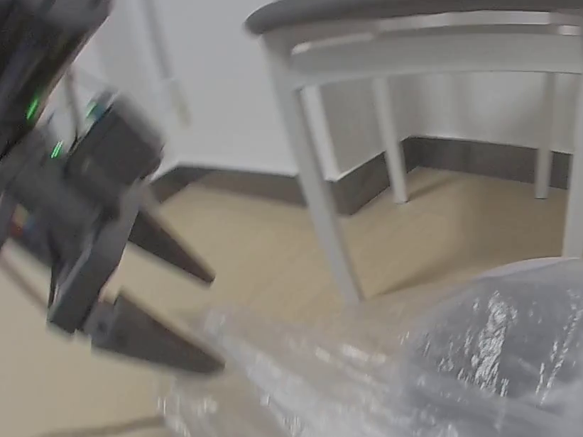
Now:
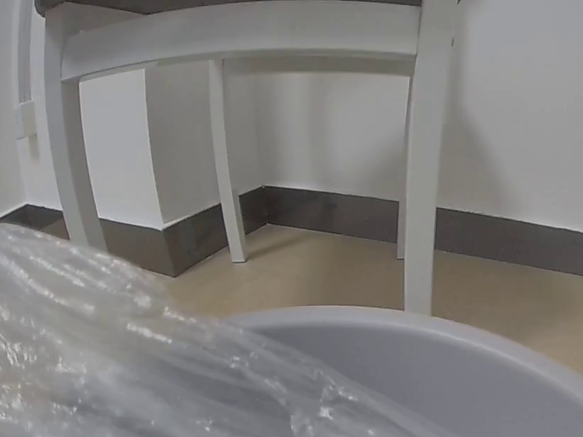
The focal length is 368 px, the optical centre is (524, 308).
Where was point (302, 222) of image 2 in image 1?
[447, 164]
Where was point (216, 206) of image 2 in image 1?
[379, 158]
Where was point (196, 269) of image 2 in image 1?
[366, 209]
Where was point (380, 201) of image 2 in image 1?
[520, 147]
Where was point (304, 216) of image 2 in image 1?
[446, 157]
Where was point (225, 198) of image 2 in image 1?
[391, 156]
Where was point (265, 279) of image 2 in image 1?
[428, 217]
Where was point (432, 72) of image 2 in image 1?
out of view
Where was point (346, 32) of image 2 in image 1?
[532, 57]
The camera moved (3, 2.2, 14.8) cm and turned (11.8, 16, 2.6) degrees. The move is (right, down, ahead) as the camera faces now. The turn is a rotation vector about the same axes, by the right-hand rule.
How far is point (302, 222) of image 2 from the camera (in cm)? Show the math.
Match in image 1: (447, 164)
Lens distortion: too large to triangulate
Estimated depth ≈ 74.5 cm
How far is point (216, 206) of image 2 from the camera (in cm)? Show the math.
Match in image 1: (379, 158)
Lens distortion: too large to triangulate
Estimated depth ≈ 58.2 cm
